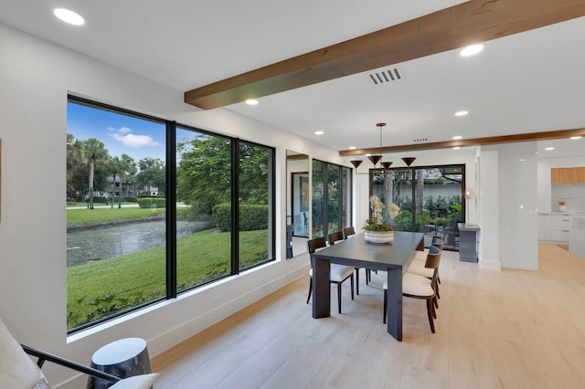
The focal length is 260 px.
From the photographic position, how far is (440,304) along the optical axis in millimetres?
3564

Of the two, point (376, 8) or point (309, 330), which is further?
point (309, 330)

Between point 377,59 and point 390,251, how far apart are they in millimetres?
2331

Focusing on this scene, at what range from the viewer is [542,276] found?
15.7ft

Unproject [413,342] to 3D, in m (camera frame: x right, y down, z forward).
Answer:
(1.23, 1.50, 2.65)

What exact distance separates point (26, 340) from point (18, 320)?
15 cm

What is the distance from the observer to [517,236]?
17.1ft

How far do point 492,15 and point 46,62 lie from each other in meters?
2.81

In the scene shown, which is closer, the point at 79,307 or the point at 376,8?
the point at 376,8

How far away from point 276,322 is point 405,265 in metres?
1.61

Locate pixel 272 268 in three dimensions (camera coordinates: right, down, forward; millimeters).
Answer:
(-307, 1162, 4078)

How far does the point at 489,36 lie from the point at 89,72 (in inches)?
109

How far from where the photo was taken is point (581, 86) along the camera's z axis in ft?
8.48

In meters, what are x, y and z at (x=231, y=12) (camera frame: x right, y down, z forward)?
(-0.36, -1.07, 1.53)

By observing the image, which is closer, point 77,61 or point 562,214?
point 77,61

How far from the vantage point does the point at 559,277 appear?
4727mm

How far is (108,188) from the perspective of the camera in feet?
7.73

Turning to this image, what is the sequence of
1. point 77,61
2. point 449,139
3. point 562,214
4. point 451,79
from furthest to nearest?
point 562,214
point 449,139
point 451,79
point 77,61

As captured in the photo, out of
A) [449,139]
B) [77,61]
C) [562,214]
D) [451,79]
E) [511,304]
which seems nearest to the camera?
[77,61]

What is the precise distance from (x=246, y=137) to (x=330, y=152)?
9.44 feet

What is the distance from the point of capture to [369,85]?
2.56 meters

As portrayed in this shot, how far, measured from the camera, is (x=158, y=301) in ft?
8.69

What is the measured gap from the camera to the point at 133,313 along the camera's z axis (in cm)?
240
